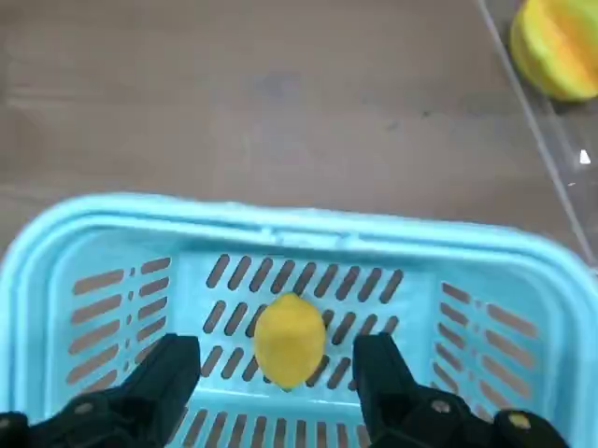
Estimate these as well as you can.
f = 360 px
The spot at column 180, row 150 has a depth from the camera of 360 mm.
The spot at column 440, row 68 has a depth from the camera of 350 mm.
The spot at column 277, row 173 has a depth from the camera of 359 mm.
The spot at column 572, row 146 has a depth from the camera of 351 mm.
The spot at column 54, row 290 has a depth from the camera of 202 mm.
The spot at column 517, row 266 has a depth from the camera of 191 mm.
